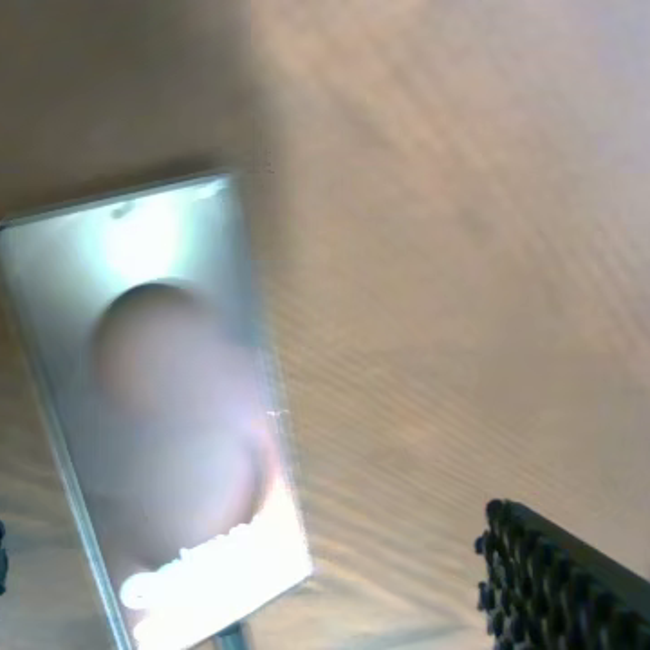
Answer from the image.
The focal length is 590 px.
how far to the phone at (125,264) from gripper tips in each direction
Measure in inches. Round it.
Left: 2 inches, then up: 0 inches, then forward: 4 inches
